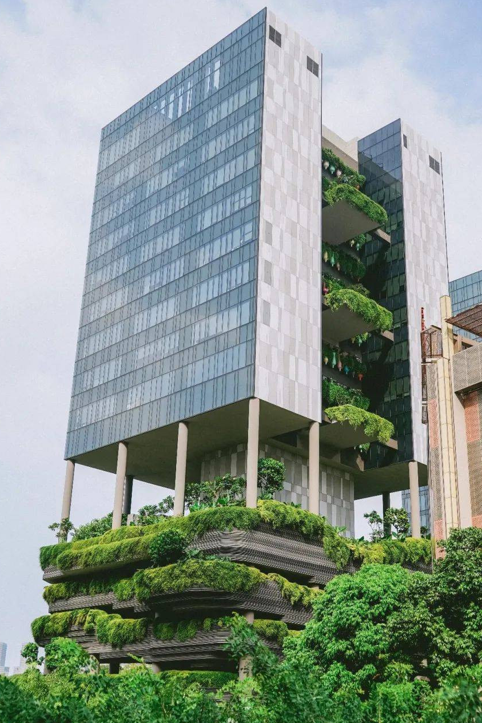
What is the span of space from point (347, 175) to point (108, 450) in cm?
3136

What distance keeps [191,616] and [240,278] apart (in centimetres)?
2380

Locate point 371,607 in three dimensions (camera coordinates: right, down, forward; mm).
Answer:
(5538, 10413, 35320)

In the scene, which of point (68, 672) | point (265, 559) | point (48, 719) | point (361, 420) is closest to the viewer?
point (48, 719)

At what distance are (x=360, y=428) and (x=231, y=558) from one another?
59.5ft

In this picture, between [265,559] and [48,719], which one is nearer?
[48,719]

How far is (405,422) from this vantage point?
67825 mm

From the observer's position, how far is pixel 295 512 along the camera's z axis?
54706mm

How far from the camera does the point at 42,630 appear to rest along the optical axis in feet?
205

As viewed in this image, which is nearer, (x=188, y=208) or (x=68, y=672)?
(x=68, y=672)

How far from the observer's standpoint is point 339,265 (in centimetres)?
7178

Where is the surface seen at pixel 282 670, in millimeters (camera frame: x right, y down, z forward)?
(753, 5582, 15102)

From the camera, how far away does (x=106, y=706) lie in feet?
48.1

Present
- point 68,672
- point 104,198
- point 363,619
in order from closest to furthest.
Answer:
point 68,672 < point 363,619 < point 104,198

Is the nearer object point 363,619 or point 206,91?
point 363,619

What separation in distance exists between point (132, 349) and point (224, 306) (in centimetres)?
1110

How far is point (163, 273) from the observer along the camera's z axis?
69.3 metres

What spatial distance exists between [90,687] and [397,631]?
60.2ft

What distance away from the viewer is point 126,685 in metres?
17.6

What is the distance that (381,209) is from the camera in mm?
72389

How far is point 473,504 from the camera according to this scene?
132 feet

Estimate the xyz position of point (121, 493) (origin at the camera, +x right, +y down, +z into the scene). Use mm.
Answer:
(-9094, 10079, 64398)

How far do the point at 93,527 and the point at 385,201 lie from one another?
39163 mm
